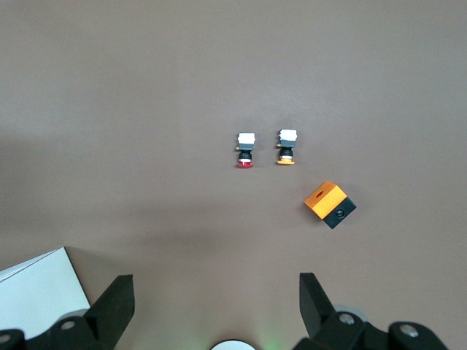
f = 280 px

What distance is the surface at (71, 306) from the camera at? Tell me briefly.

It's roughly 629 mm from the lens.

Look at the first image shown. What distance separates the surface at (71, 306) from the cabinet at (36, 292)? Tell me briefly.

About 106 mm apart.

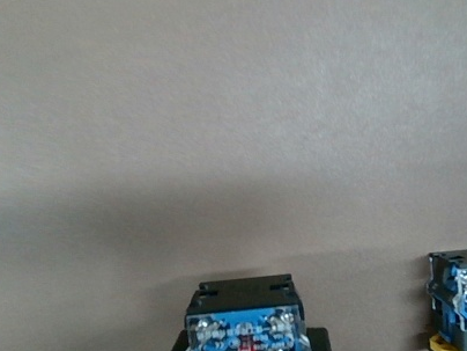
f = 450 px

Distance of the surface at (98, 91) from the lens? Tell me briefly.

Looks like 184 mm.

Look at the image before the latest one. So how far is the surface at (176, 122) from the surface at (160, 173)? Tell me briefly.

It's about 123 mm.

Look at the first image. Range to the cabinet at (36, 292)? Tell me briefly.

Its depth is about 550 mm.

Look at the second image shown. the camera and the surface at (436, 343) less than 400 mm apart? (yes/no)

yes

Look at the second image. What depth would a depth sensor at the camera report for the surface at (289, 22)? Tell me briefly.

It's 178 mm away.

